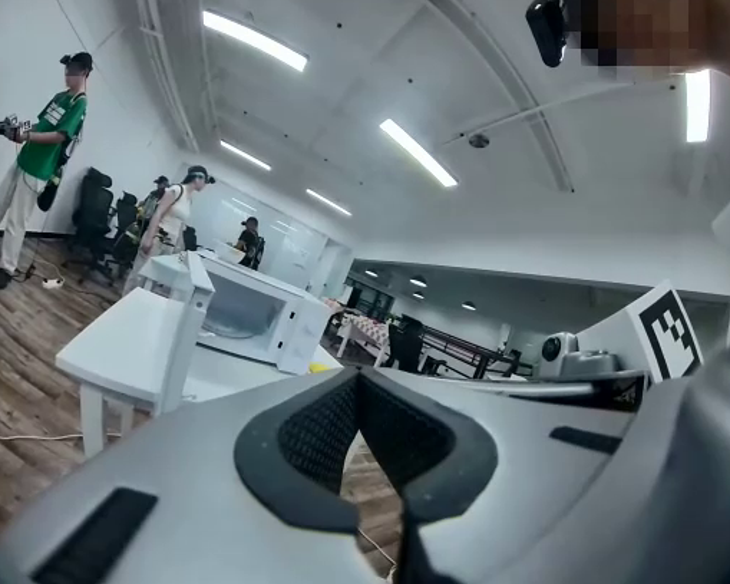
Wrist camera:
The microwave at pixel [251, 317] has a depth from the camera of 0.79 metres.
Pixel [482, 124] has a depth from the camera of 2.10 metres.
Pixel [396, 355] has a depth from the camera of 2.42 metres.
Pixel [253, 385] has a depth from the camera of 0.52 metres.
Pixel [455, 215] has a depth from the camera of 3.75 metres.
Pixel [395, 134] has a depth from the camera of 1.95 metres.
